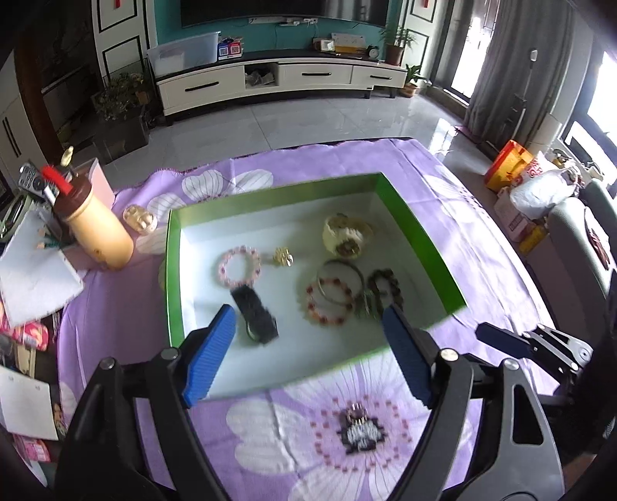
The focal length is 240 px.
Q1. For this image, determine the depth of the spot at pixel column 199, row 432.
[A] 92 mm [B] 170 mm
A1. B

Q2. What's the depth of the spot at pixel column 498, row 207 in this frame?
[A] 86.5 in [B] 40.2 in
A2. B

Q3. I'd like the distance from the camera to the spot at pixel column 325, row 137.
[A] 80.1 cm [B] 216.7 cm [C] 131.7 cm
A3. C

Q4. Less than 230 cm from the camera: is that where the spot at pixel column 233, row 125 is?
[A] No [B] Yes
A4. B

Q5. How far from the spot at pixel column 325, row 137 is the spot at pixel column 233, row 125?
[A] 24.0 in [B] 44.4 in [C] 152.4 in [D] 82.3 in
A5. A

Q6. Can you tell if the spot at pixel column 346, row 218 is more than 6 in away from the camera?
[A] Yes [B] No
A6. A

